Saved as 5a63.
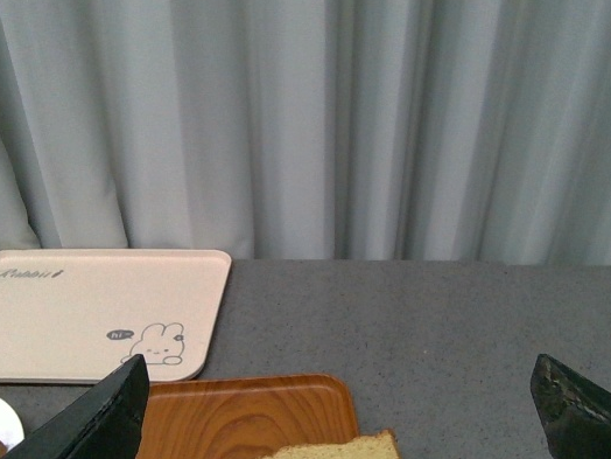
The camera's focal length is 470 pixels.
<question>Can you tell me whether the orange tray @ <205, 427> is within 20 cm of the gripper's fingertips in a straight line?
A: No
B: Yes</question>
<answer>A</answer>
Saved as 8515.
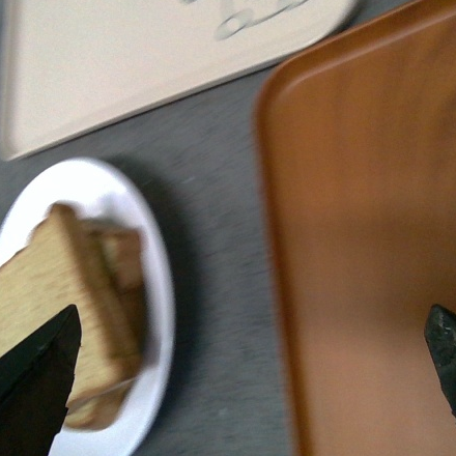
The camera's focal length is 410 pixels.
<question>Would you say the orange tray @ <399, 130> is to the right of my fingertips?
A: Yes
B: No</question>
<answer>A</answer>
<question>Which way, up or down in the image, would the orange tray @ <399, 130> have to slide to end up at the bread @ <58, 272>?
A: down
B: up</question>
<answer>A</answer>
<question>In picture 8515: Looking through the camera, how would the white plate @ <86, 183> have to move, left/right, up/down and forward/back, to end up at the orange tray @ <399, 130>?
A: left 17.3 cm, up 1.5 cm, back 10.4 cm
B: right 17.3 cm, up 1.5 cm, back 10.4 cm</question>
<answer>B</answer>
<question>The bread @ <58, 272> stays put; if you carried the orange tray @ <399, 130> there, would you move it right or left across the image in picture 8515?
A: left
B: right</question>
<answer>A</answer>
